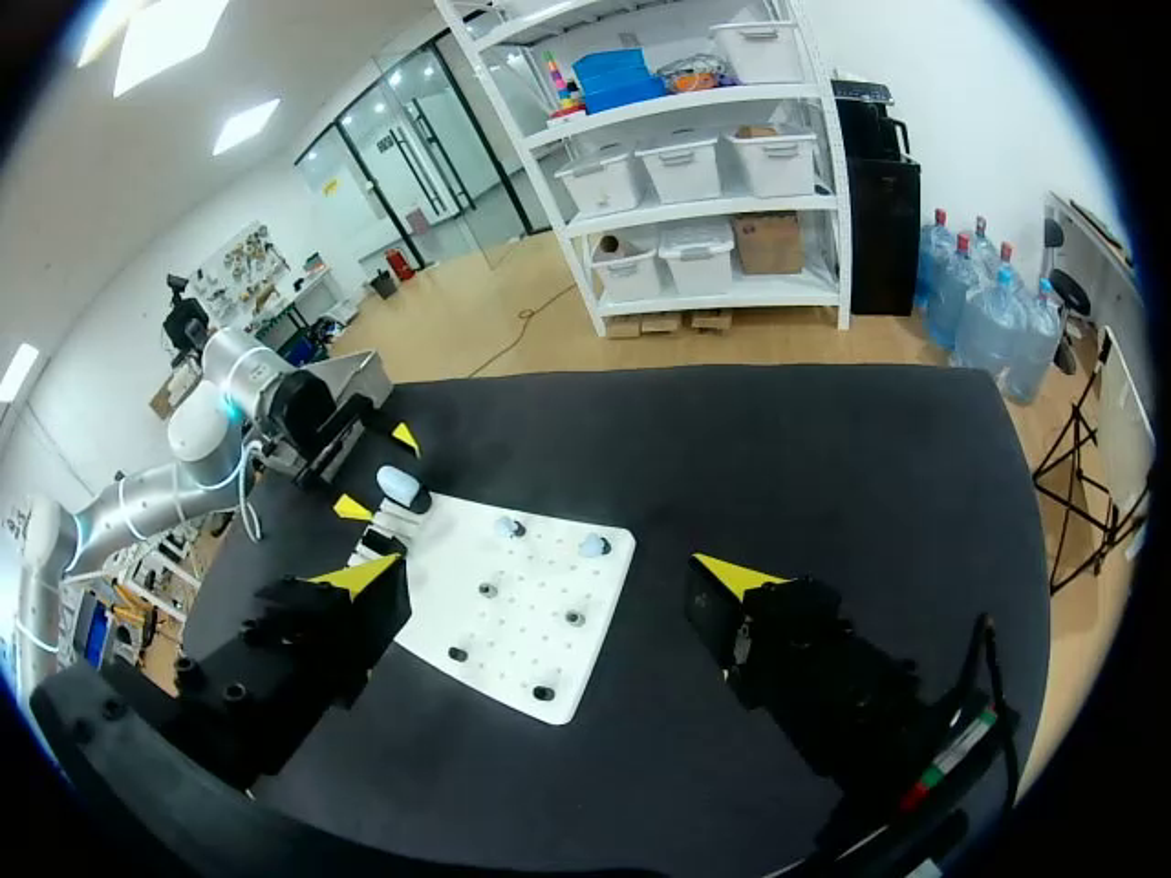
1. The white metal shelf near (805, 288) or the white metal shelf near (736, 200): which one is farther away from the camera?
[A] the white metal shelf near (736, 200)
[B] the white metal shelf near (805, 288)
[B]
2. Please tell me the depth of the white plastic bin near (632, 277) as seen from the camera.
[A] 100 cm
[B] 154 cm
[B]
